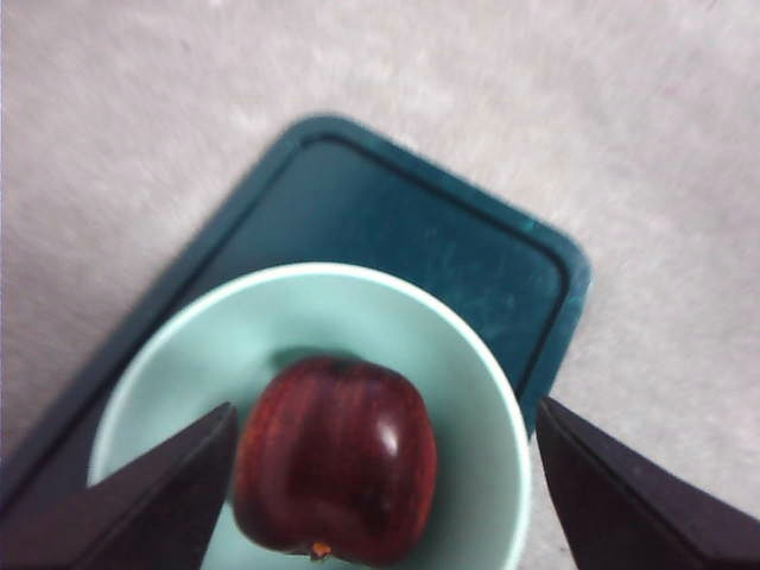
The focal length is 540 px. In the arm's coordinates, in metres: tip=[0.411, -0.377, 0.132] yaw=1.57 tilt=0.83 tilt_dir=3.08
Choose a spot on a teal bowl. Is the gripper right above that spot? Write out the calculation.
Teal bowl: at (475, 392)
Where the gripper would land: (384, 451)
Gap right in the picture: about 0.032 m
Gap up in the picture: about 0.021 m
Picture right, in the arm's axes = (cos(yaw), sin(yaw)) = (cos(1.57), sin(1.57)) = (0.001, 1.000)
Picture up, in the arm's axes = (-sin(yaw), cos(yaw)) = (-1.000, 0.001)
Move = gap right * picture right + gap up * picture up = 0.032 * (0.001, 1.000) + 0.021 * (-1.000, 0.001) = (-0.021, 0.032) m
Target = tip + move = (0.411, -0.377) + (-0.021, 0.032) = (0.390, -0.345) m
Distance to move = sqrt((-0.021)^2 + 0.032^2) = 0.038 m
Lined up (within 0.02 m)? 0.038 >= 0.02, so no
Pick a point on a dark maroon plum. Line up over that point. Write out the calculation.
Dark maroon plum: at (335, 460)
Where the gripper would land: (384, 451)
Gap right in the picture: about -0.015 m
Gap up in the picture: about -0.003 m
Picture right, in the arm's axes = (cos(yaw), sin(yaw)) = (cos(1.57), sin(1.57)) = (0.001, 1.000)
Picture up, in the arm's axes = (-sin(yaw), cos(yaw)) = (-1.000, 0.001)
Move = gap right * picture right + gap up * picture up = -0.015 * (0.001, 1.000) + (-0.003) * (-1.000, 0.001) = (0.003, -0.015) m
Target = tip + move = (0.411, -0.377) + (0.003, -0.015) = (0.414, -0.392) m
Distance to move = sqrt(0.003^2 + (-0.015)^2) = 0.015 m
Lined up already (within 0.02 m)? 0.015 < 0.02, so yes
